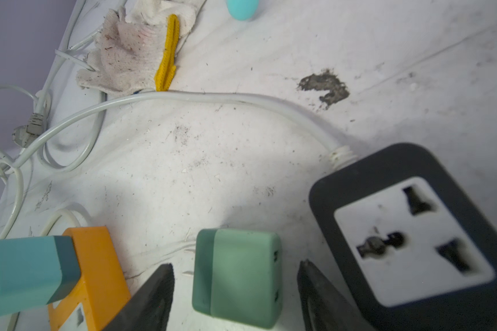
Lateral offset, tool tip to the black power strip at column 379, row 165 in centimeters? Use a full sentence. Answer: The horizontal offset in the image from the tool tip to the black power strip at column 379, row 165 is 6.1 centimeters right.
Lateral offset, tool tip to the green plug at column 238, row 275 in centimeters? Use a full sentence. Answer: The horizontal offset in the image from the tool tip to the green plug at column 238, row 275 is 0.4 centimeters right.
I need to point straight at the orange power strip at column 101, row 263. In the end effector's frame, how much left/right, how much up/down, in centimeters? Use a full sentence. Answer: The alignment correction needed for the orange power strip at column 101, row 263 in gripper coordinates is 10.9 centimeters left and 5.8 centimeters down.
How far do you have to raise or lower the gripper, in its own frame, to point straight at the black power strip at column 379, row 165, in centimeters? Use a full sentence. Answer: For the arm to point straight at the black power strip at column 379, row 165, its up/down shift in the gripper's frame is 5.0 centimeters up.
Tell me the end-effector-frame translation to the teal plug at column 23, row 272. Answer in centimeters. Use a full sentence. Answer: In the end effector's own frame, reaching the teal plug at column 23, row 272 takes a move of 13.6 centimeters left, 3.1 centimeters down and 2.3 centimeters forward.
